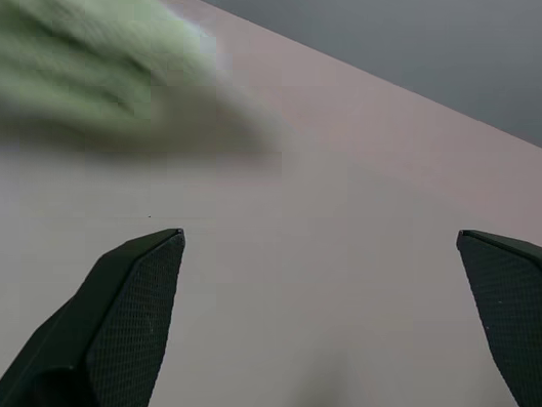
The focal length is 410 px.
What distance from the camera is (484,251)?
0.09 m

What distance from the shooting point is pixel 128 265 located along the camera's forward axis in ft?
0.24

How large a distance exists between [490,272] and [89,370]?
0.08m

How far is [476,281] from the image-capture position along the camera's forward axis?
92 mm

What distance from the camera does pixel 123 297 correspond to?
0.07m

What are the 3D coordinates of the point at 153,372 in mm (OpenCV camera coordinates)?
(-23, 34, 81)

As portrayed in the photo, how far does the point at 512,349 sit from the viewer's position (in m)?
0.08

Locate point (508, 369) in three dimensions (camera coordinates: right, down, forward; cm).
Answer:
(4.7, 3.3, 7.9)

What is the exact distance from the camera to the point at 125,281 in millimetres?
69

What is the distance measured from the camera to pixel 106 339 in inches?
2.40

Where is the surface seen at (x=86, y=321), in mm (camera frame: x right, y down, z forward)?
(-28, 18, 61)

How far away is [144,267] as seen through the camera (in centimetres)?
7.7

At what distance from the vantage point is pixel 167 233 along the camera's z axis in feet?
0.31
